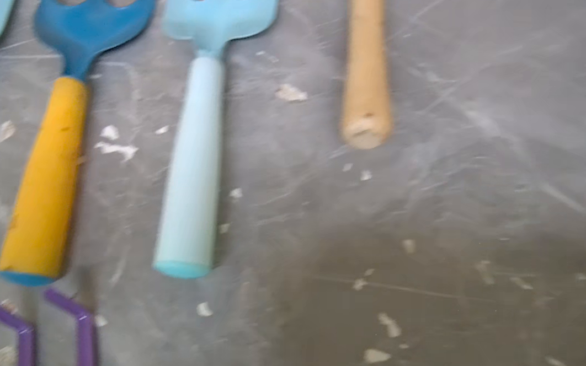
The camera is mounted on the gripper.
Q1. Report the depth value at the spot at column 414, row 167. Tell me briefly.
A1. Around 19.4 cm.

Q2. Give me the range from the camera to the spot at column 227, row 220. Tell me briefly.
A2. Somewhere near 18.8 cm.

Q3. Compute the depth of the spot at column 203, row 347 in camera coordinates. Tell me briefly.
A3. Close to 16.8 cm.

